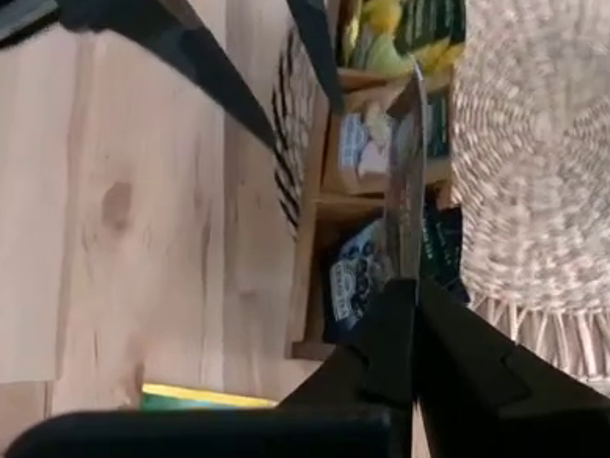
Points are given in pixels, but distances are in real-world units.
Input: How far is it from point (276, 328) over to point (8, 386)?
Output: 14.8 cm
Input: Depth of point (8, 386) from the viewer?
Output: 30.1 cm
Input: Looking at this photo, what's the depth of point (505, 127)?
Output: 32.5 cm
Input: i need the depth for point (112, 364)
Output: 30.2 cm
